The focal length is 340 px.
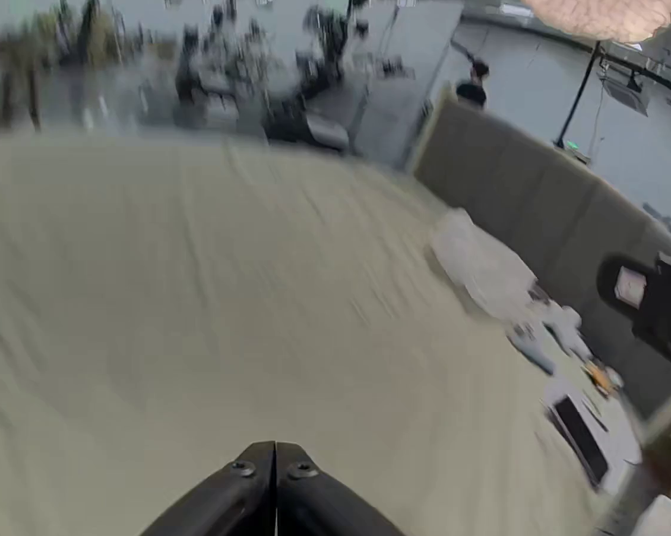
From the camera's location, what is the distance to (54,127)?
214.2 cm

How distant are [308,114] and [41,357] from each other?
113.33 inches

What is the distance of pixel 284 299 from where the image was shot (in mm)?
431

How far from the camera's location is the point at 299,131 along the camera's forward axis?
2495 millimetres

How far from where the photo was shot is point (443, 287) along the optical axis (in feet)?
2.072

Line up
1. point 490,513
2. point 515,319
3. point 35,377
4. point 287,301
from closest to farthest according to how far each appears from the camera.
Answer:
point 35,377
point 490,513
point 287,301
point 515,319

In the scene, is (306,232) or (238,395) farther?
(306,232)

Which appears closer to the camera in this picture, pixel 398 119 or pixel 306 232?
pixel 306 232

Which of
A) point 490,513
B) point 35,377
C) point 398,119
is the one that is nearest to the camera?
point 35,377

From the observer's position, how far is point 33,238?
33.9 cm

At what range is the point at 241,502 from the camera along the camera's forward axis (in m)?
0.068

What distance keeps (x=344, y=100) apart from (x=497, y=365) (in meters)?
3.923

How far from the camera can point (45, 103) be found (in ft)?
8.875

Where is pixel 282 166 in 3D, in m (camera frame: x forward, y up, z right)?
(0.892, 0.279, -0.139)

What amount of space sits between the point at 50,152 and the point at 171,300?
0.613m

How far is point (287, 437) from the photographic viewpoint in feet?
0.897

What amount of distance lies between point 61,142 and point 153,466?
0.863m

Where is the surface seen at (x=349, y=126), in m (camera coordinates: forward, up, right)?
(3.680, 1.622, 0.199)

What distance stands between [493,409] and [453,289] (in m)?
0.279

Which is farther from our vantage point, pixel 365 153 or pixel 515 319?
pixel 365 153

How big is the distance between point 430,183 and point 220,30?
11.110ft

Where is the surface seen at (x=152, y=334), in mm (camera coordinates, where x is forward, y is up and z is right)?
(306, -67, -188)

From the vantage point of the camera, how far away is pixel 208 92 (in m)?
3.312
